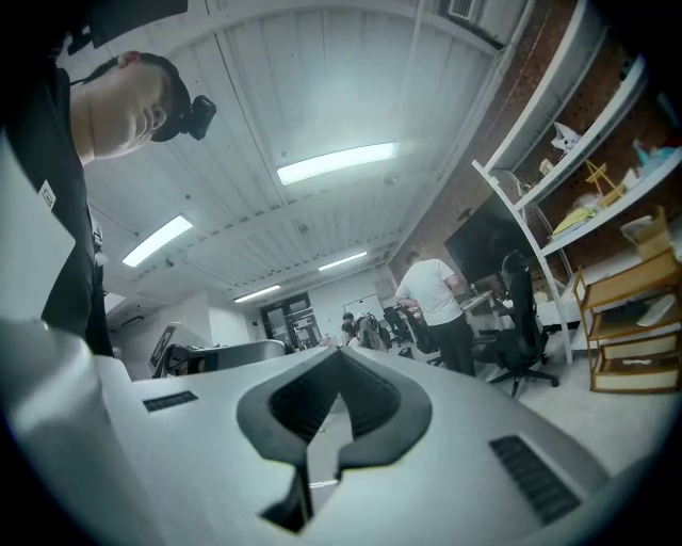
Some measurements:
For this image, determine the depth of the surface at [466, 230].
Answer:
I'd say 1.69 meters.
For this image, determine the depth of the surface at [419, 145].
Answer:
I'd say 1.60 meters.
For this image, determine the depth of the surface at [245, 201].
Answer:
I'd say 1.84 meters.
